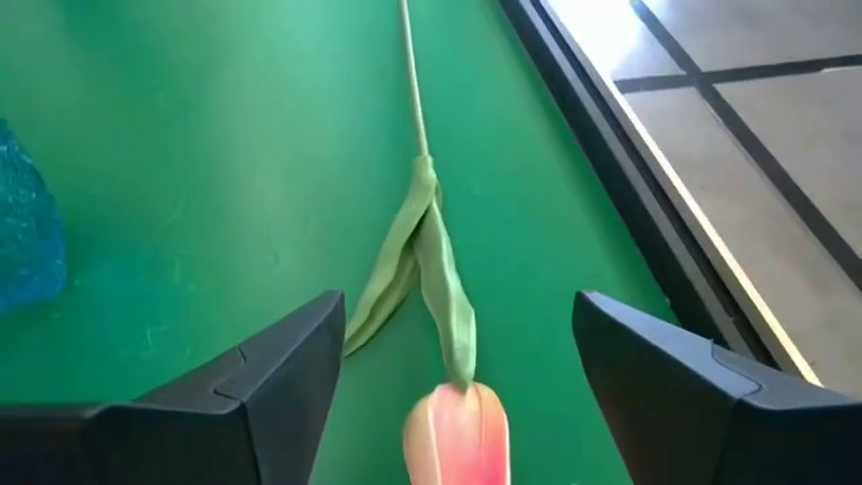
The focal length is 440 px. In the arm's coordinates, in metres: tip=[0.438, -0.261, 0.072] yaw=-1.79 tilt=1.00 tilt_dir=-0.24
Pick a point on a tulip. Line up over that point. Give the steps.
Tulip: pixel (455, 430)
Going straight down, the gripper lands at: (458, 364)
Error right in the image: about -0.001 m
Error up in the image: about -0.019 m
Image right, in the arm's axes = (cos(yaw), sin(yaw)) = (cos(-1.79), sin(-1.79)) = (-0.217, -0.976)
Image up, in the arm's axes = (-sin(yaw), cos(yaw)) = (0.976, -0.217)
Move = error right * image right + error up * image up = -0.001 * (-0.217, -0.976) + (-0.019) * (0.976, -0.217) = (-0.018, 0.005) m
New position = tip + move = (0.438, -0.261) + (-0.018, 0.005) = (0.420, -0.256) m
Length of the move = sqrt((-0.018)^2 + 0.005^2) = 0.019 m
Lined up before the move (within 0.02 m)? 0.019 < 0.02, so yes
